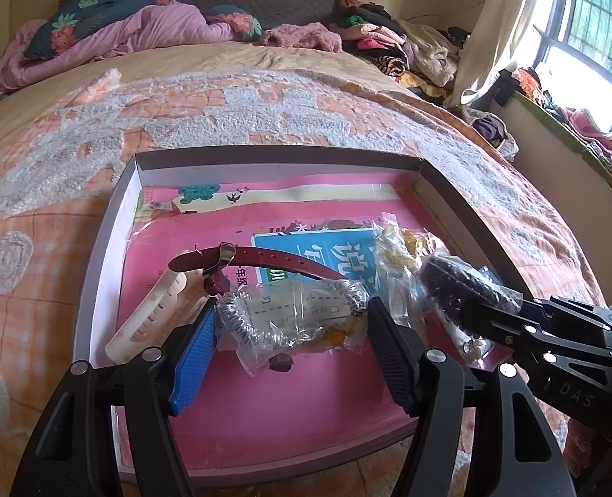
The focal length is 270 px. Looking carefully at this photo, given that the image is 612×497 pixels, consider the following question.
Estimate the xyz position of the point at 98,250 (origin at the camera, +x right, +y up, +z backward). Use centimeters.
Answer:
(-12.2, -0.2, -12.2)

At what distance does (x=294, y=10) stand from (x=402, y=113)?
1.49m

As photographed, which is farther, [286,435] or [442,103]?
[442,103]

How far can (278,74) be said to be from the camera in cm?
54.6

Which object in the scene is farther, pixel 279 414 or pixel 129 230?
pixel 129 230

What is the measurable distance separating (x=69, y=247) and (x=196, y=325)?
0.506 ft

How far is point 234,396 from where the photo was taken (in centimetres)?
11.9

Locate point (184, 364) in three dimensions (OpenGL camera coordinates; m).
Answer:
(-0.036, -0.036, -0.069)

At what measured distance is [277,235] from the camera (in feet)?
0.64

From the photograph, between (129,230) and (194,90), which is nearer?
(129,230)

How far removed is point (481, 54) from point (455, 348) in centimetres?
182.0

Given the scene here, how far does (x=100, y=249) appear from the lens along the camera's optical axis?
0.12 m

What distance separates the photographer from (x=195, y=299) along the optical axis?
12.3 centimetres

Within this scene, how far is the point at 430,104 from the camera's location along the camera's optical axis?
22.71 inches

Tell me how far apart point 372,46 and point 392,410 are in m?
1.63

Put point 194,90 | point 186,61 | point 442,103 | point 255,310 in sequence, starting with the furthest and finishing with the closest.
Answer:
point 442,103, point 186,61, point 194,90, point 255,310

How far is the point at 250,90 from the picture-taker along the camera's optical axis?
0.43 meters

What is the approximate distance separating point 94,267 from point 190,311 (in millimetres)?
65

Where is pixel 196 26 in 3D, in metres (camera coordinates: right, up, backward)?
(-0.493, 1.028, -0.836)

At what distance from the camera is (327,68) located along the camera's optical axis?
2.478ft

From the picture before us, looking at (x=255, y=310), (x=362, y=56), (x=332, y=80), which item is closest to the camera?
(x=255, y=310)

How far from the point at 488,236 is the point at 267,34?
1267mm

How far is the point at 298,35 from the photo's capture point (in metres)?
1.01
